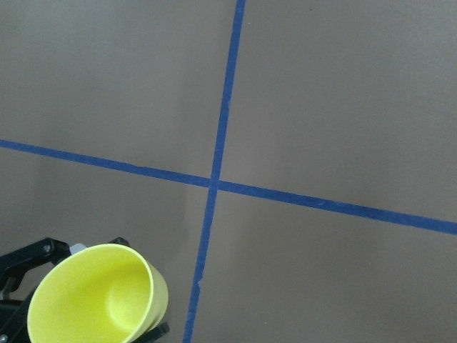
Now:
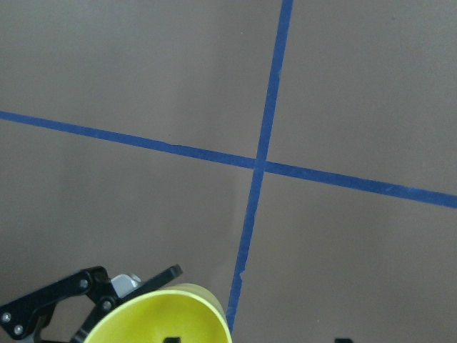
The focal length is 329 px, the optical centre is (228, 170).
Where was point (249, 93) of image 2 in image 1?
[204, 121]
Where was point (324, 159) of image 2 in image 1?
[268, 178]
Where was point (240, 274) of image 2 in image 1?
[199, 282]
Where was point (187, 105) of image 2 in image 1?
[152, 131]
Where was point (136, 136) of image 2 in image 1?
[107, 159]
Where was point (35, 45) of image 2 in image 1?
[19, 78]
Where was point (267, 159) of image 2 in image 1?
[220, 179]
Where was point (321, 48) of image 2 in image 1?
[264, 83]
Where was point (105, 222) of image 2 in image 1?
[79, 237]
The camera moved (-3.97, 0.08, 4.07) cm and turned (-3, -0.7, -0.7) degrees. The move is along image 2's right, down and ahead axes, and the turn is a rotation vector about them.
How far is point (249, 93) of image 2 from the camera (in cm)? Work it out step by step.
Same point in image 1: (204, 121)
Lens distortion: small
Corrected for the turn = (204, 121) rotated by (3, 0.7, 0.7) degrees = (209, 103)
Parallax in x = 209 − 249 = -40 px
Pixels from centre = 209 − 228 = -19 px
Depth = (focal length × move right − pixels from centre × move ahead) / parallax = (329 × (-3.97) − (-19) × 4.07) / (-40) = (-1306.13 − (-77.33)) / (-40) = -1228.8 / (-40) = 30.7 cm
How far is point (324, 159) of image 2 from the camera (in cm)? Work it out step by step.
Same point in image 1: (268, 178)
Lens distortion: small
Corrected for the turn = (268, 178) rotated by (3, 0.7, 0.7) degrees = (272, 161)
Parallax in x = 272 − 324 = -52 px
Pixels from centre = 272 − 228 = 44 px
Depth = (focal length × move right − pixels from centre × move ahead) / parallax = (329 × (-3.97) − 44 × 4.07) / (-52) = (-1306.13 − 179.08) / (-52) = -1485.21 / (-52) = 28.6 cm
